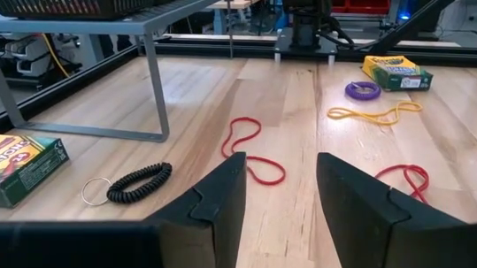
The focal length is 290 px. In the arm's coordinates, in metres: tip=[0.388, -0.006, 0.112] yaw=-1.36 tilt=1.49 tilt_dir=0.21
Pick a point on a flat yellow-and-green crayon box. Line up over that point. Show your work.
Flat yellow-and-green crayon box: pixel (11, 161)
Where the gripper would land: below the image
Error right in the image ≈ -0.239 m
Error up in the image ≈ 0.129 m
Image right, in the arm's axes = (cos(yaw), sin(yaw)) = (cos(-1.36), sin(-1.36)) = (0.209, -0.978)
Image up, in the arm's axes = (-sin(yaw), cos(yaw)) = (0.978, 0.209)
Move = error right × image right + error up × image up = -0.239 × (0.209, -0.978) + 0.129 × (0.978, 0.209) = (0.076, 0.261) m
Goal = tip + move = (0.388, -0.006) + (0.076, 0.261) = (0.464, 0.255) m
Length of the move = √(0.076² + 0.261²) = 0.272 m
Lined up before moving (within 0.02 m)? 0.272 ≥ 0.02, so no
